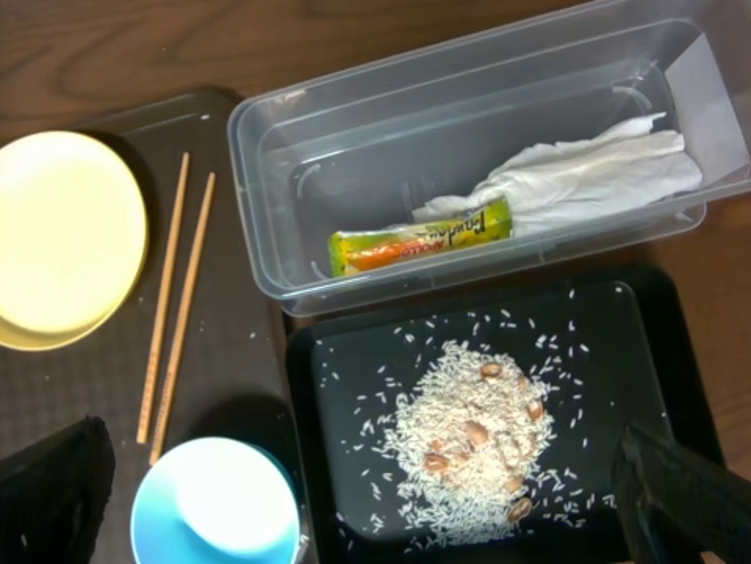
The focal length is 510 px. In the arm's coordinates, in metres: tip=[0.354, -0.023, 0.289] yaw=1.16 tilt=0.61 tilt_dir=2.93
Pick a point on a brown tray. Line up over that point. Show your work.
Brown tray: at (27, 392)
Going straight down, the gripper lands at: (409, 391)
Gap right in the image ≈ -0.319 m
Gap up in the image ≈ -0.007 m
Image right, in the arm's axes = (cos(yaw), sin(yaw)) = (cos(1.16), sin(1.16)) = (0.399, 0.917)
Image up, in the arm's axes = (-sin(yaw), cos(yaw)) = (-0.917, 0.399)
Move = gap right · image right + gap up · image up = -0.319 · (0.399, 0.917) + (-0.007) · (-0.917, 0.399) = (-0.121, -0.295) m
Target = tip + move = (0.354, -0.023) + (-0.121, -0.295) = (0.233, -0.318) m
Length of the move = √((-0.121)² + (-0.295)²) = 0.319 m
Lined up to begin with (within 0.02 m)? 0.319 ≥ 0.02, so no
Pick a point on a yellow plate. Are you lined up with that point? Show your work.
Yellow plate: at (44, 243)
Going straight down, the gripper lands at: (409, 391)
Gap right in the image ≈ -0.315 m
Gap up in the image ≈ 0.120 m
Image right, in the arm's axes = (cos(yaw), sin(yaw)) = (cos(1.16), sin(1.16)) = (0.399, 0.917)
Image up, in the arm's axes = (-sin(yaw), cos(yaw)) = (-0.917, 0.399)
Move = gap right · image right + gap up · image up = -0.315 · (0.399, 0.917) + 0.120 · (-0.917, 0.399) = (-0.236, -0.241) m
Target = tip + move = (0.354, -0.023) + (-0.236, -0.241) = (0.118, -0.264) m
Length of the move = √((-0.236)² + (-0.241)²) = 0.337 m
Lined up (within 0.02 m)? 0.337 ≥ 0.02, so no
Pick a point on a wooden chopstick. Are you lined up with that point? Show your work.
Wooden chopstick: at (208, 195)
Going straight down, the gripper lands at: (409, 391)
Gap right in the image ≈ -0.165 m
Gap up in the image ≈ 0.157 m
Image right, in the arm's axes = (cos(yaw), sin(yaw)) = (cos(1.16), sin(1.16)) = (0.399, 0.917)
Image up, in the arm's axes = (-sin(yaw), cos(yaw)) = (-0.917, 0.399)
Move = gap right · image right + gap up · image up = -0.165 · (0.399, 0.917) + 0.157 · (-0.917, 0.399) = (-0.210, -0.089) m
Target = tip + move = (0.354, -0.023) + (-0.210, -0.089) = (0.144, -0.112) m
Length of the move = √((-0.210)² + (-0.089)²) = 0.228 m
Lined up (within 0.02 m)? 0.228 ≥ 0.02, so no
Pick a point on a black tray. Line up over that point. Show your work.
Black tray: at (636, 370)
Going straight down, the gripper lands at: (409, 391)
Gap right in the image ≈ 0.162 m
Gap up in the image ≈ 0.017 m
Image right, in the arm's axes = (cos(yaw), sin(yaw)) = (cos(1.16), sin(1.16)) = (0.399, 0.917)
Image up, in the arm's axes = (-sin(yaw), cos(yaw)) = (-0.917, 0.399)
Move = gap right · image right + gap up · image up = 0.162 · (0.399, 0.917) + 0.017 · (-0.917, 0.399) = (0.049, 0.155) m
Target = tip + move = (0.354, -0.023) + (0.049, 0.155) = (0.403, 0.132) m
Length of the move = √(0.049² + 0.155²) = 0.163 m
Lined up to begin with (within 0.02 m)? 0.163 ≥ 0.02, so no
